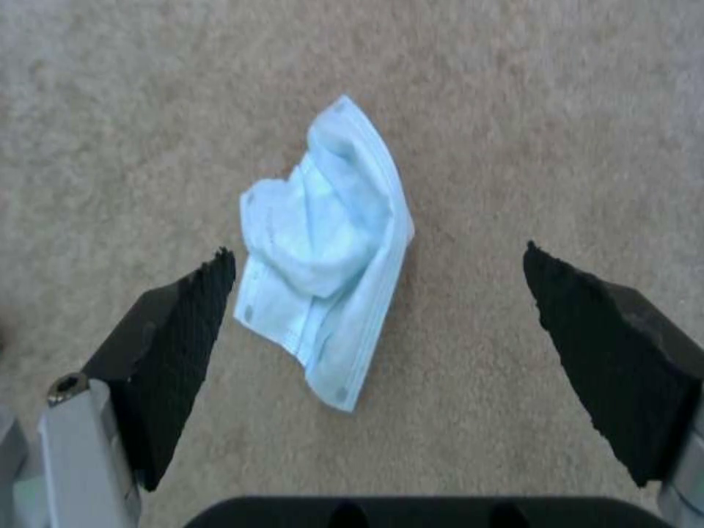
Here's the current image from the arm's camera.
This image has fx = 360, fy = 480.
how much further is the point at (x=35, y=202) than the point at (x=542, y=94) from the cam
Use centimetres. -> Around 3.3cm, I think.
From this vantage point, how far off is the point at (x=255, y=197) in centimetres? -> Somewhere near 21.2cm.
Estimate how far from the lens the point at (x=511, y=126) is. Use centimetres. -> Somewhere near 20.4cm.
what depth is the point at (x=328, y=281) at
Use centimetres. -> The camera is 18.9cm from the point at (x=328, y=281).
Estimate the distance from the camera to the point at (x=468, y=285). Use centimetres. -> It's 19.6cm away.
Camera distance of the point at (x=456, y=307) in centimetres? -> I'd say 19.5cm.
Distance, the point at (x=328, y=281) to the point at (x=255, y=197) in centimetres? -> Around 6.2cm.
